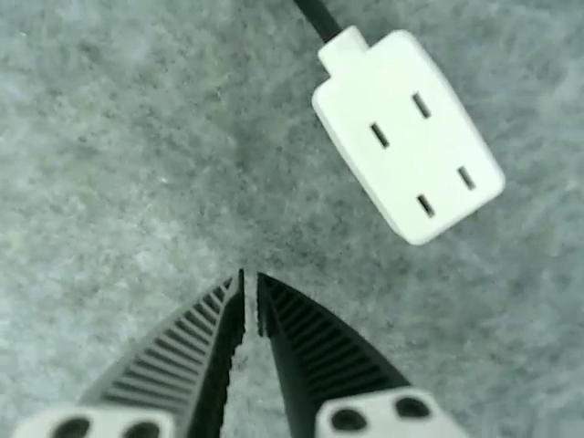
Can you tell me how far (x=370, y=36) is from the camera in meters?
0.115

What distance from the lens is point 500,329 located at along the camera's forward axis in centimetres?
13.5

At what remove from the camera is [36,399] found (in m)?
0.145

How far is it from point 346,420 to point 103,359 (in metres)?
0.100

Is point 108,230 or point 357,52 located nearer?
point 357,52

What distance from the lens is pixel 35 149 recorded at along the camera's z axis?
12.4 centimetres

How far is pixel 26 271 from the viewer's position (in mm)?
133

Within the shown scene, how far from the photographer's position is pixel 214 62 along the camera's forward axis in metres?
0.117

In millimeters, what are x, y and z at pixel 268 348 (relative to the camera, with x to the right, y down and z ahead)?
(-7, 43, 138)

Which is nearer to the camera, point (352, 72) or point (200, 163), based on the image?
point (352, 72)

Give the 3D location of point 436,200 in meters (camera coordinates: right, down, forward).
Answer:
(0.037, -0.005, 0.104)

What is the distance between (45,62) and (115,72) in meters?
0.020

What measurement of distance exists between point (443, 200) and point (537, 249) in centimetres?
4.8

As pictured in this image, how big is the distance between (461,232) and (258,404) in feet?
0.292

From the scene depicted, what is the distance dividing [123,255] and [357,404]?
3.52 inches

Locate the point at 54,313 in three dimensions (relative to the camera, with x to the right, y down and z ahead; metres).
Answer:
(-0.078, 0.031, 0.137)

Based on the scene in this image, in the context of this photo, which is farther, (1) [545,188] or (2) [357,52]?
(1) [545,188]

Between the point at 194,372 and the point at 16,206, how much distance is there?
0.281 ft

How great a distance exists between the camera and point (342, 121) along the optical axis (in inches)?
4.01

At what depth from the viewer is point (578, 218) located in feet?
0.414

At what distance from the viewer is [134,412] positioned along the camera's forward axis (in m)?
0.073
